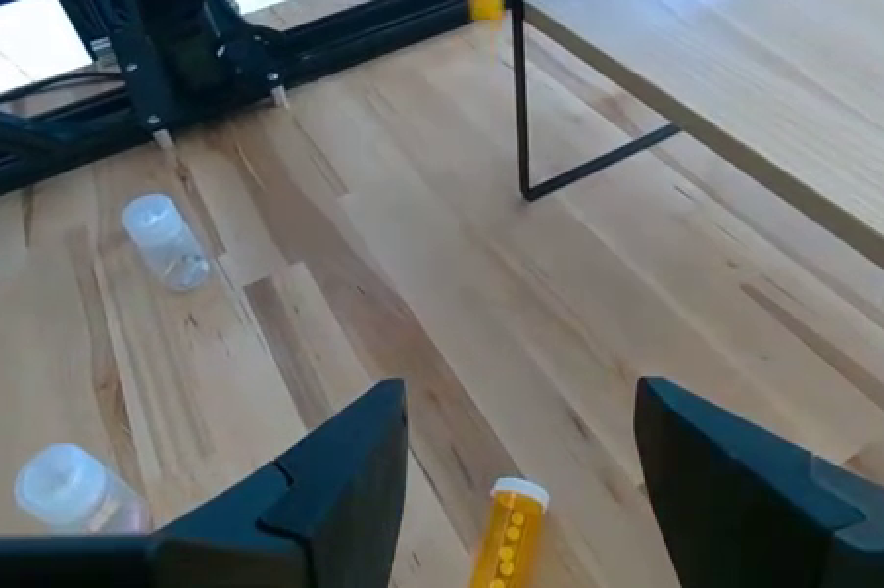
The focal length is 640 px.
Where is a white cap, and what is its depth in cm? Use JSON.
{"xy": [63, 479], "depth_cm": 27.9}
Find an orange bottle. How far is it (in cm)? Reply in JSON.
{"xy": [522, 498], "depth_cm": 29.6}
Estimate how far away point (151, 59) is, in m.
0.527
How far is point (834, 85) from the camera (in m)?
0.275
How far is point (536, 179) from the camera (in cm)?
47.8
